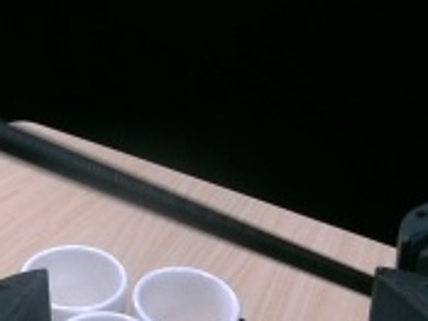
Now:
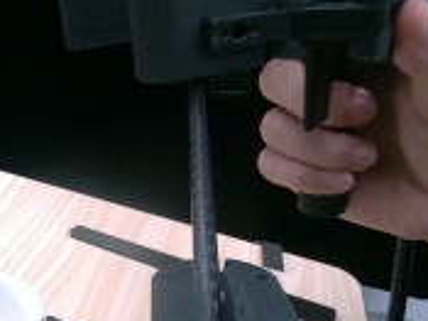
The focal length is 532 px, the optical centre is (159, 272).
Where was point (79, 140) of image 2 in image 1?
[243, 143]
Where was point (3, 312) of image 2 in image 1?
[206, 304]
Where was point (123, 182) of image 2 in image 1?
[283, 186]
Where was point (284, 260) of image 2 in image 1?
out of view
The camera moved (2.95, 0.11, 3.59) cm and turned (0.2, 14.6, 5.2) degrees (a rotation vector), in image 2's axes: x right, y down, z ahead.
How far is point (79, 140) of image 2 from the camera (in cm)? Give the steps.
Match in image 1: (243, 143)
Lens distortion: small
Corrected for the turn = (243, 143) rotated by (-0.2, -14.6, -5.2) degrees = (95, 145)
Parallax in x = 95 - 79 = 16 px
Pixels from centre = 95 - 159 = -64 px
Depth = (focal length * move right - pixels from centre * move ahead) / parallax = (532 * 2.95 - (-64) * 3.59) / 16 = (1569.4 - (-229.76)) / 16 = 1799.16 / 16 = 112.4 cm
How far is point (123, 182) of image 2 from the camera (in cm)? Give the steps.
Match in image 1: (283, 186)
Lens distortion: small
Corrected for the turn = (283, 186) rotated by (-0.2, -14.6, -5.2) degrees = (137, 185)
Parallax in x = 137 - 123 = 14 px
Pixels from centre = 137 - 159 = -22 px
Depth = (focal length * move right - pixels from centre * move ahead) / parallax = (532 * 2.95 - (-22) * 3.59) / 14 = (1569.4 - (-78.98)) / 14 = 1648.38 / 14 = 117.7 cm
